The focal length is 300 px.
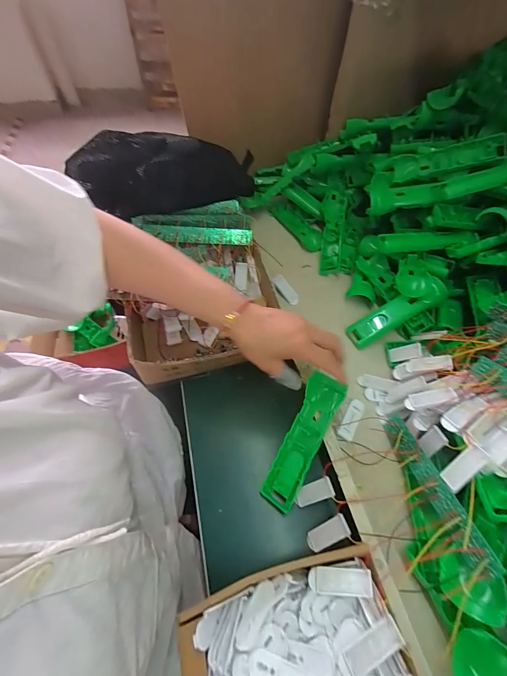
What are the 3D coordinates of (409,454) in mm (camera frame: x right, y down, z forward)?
(183, 131, 348)

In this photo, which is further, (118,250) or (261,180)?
(261,180)

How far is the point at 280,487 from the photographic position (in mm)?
371

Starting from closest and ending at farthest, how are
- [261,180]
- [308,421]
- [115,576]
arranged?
1. [115,576]
2. [308,421]
3. [261,180]

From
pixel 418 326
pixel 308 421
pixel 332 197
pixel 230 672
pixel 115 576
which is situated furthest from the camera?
pixel 332 197

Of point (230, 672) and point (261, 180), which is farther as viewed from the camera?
point (261, 180)

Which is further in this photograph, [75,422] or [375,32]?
[375,32]

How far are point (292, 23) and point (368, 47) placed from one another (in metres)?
0.189

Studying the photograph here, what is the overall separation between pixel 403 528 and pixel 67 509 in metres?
0.304

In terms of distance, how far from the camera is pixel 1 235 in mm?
214

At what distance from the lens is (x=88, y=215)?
25.7 cm

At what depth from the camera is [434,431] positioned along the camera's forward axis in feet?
1.105

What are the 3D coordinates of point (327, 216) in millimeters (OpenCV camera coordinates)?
(149, -243, 567)

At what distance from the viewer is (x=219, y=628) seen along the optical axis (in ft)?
0.955

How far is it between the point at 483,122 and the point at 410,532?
572 millimetres

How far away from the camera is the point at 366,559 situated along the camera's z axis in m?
0.303

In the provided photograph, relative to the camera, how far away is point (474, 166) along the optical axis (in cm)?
39.8

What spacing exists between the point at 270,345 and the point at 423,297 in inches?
10.62

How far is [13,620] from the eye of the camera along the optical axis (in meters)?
0.180

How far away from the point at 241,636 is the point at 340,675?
3.43 inches

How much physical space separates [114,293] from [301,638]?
0.417 metres

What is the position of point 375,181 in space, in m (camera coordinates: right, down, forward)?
(0.210, -0.269, 0.477)

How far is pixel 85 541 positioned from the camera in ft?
0.713
